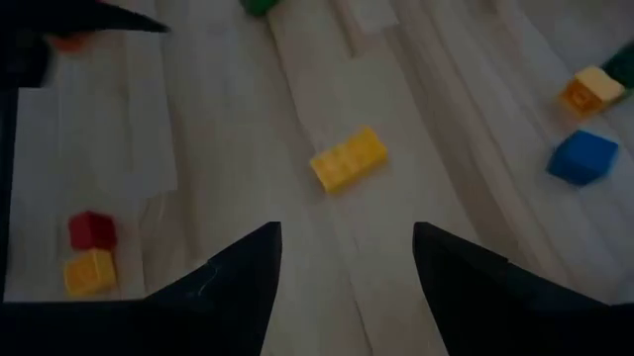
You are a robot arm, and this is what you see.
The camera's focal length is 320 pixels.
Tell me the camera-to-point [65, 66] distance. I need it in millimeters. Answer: 411 mm.
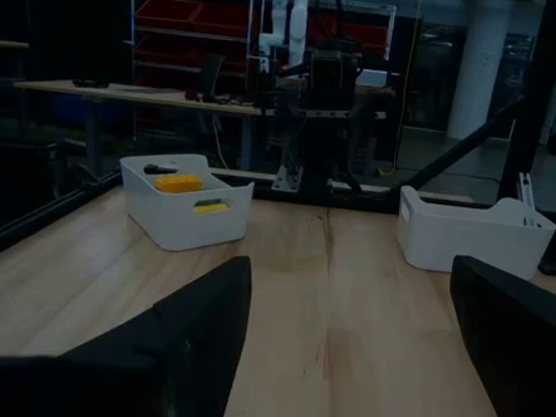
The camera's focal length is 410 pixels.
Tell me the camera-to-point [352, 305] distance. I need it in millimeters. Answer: 442 mm.
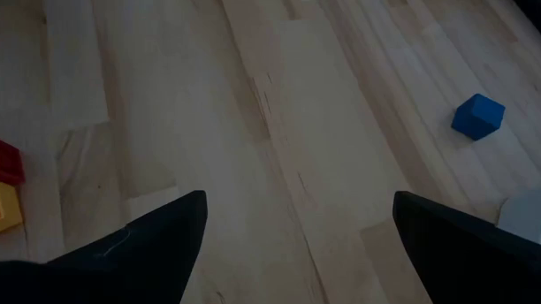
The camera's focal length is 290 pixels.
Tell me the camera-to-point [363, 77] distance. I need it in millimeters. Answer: 311 mm.
